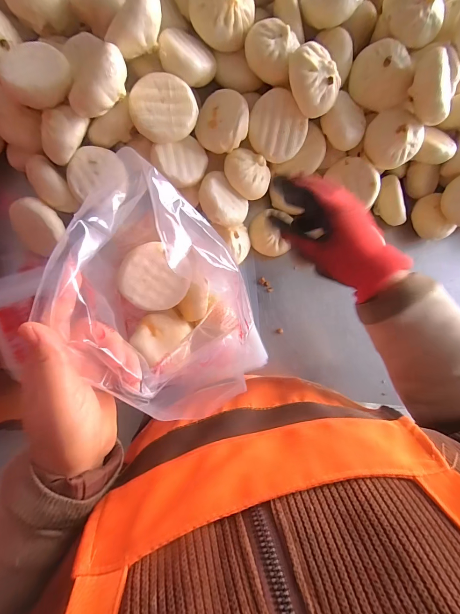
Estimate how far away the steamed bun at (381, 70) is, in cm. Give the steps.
Edge pixels: (381, 39), (381, 111)
True size ≈ 9.3 cm
Size in pixels = 111 - 39 = 72 px
Focal length ≈ 310 px
Distance from the camera = focal length * true size / size in pixels = 310 * 9.3 / 72 = 40.0 cm
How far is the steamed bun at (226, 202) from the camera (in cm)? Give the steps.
Edge pixels: (203, 178), (242, 224)
True size ≈ 8.2 cm
Size in pixels = sqrt((242 - 203)^2 + (224 - 178)^2) = 60 px
Distance from the camera = focal length * true size / size in pixels = 310 * 8.2 / 60 = 42.4 cm
